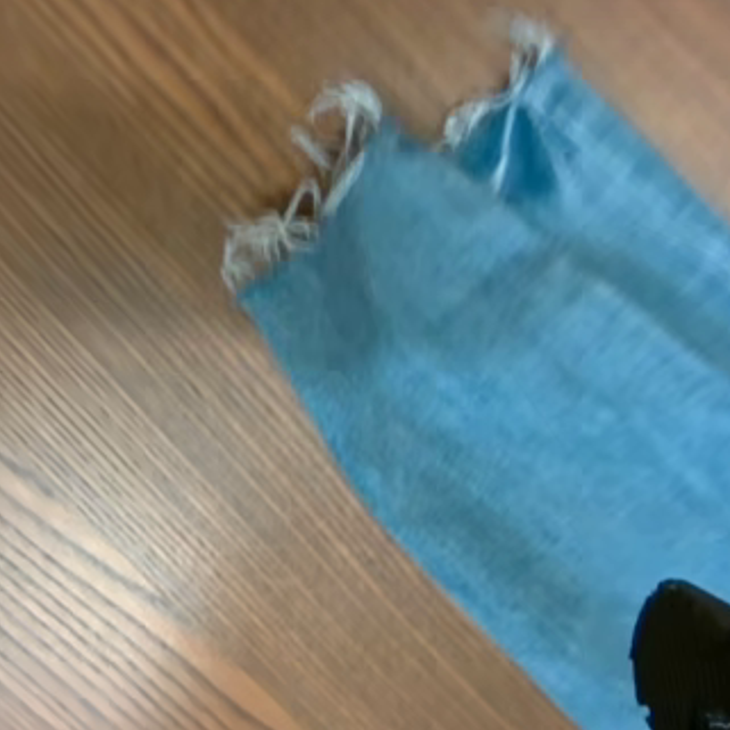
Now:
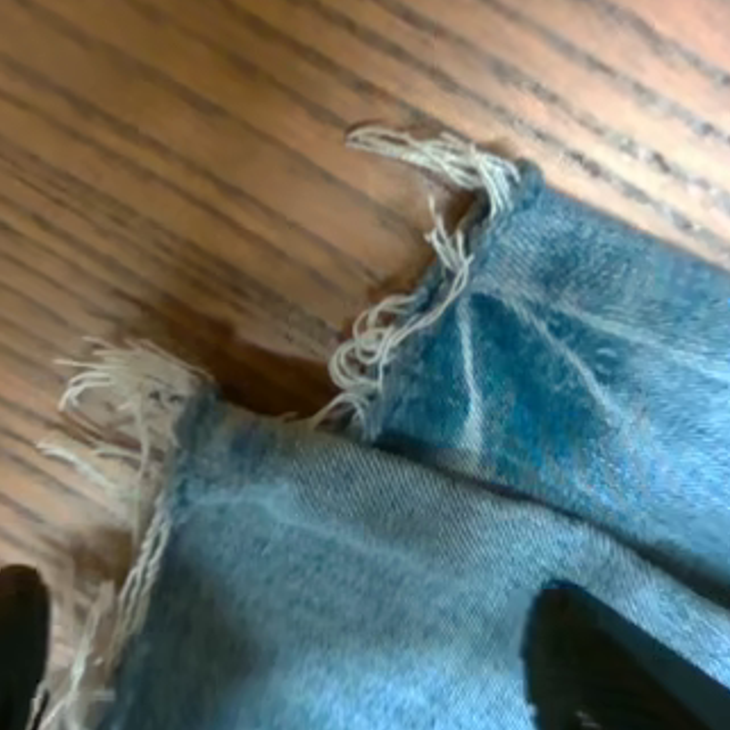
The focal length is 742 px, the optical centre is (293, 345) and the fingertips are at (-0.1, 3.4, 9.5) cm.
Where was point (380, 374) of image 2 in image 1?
[468, 131]
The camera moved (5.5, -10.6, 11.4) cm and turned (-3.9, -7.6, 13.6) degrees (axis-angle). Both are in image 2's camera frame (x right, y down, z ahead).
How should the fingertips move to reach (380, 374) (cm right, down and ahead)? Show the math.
Match in image 1: (468, 131)
Lens distortion: small
Without the rotation = (468, 131) rotated by (3.9, 7.6, -13.6) degrees = (515, 17)
Parallax in y = 17 − 374 = -357 px
Pixels from centre = 17 − 345 = -328 px
Depth = (focal length × move down − pixels from centre × move ahead) / parallax = (742 × (-10.6) − (-328) × 11.4) / (-357) = (-7865.2 − (-3739.2)) / (-357) = -4126 / (-357) = 11.6 cm
Right of the camera = (x − centre x) × depth / focal length = (380 − 293) × 11.6 / 742 = 1.4 cm
Down from the camera = (y − centre y) × depth / focal length = (374 − 345) × 11.6 / 742 = 0.5 cm
From the fingertips = (right, down, depth) − fingertips = (1.4, 0.5, 11.6) − (-0.1, 3.4, 9.5) = (1.5, -2.9, 2.1) cm
Is that point where the fingertips would close? no
